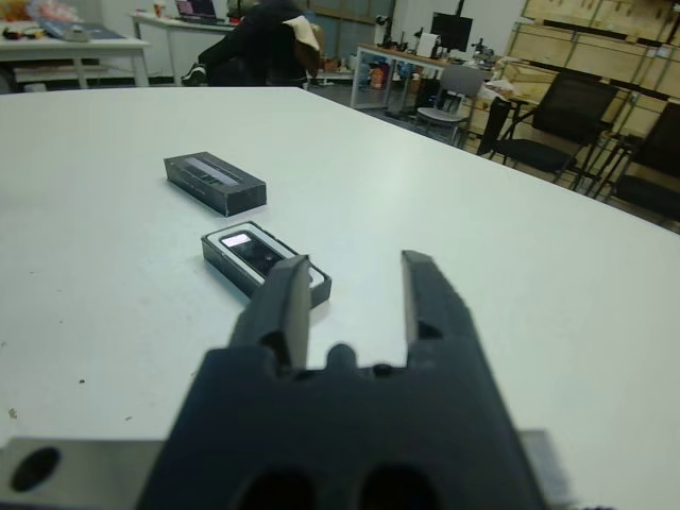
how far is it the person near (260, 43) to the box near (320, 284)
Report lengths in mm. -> 2063 mm
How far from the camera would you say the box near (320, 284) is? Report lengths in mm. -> 234 mm
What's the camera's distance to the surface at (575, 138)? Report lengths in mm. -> 2268 mm
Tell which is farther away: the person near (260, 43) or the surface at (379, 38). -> The surface at (379, 38)
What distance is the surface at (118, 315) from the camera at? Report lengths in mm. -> 211 mm
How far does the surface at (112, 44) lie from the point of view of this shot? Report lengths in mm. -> 1163 mm
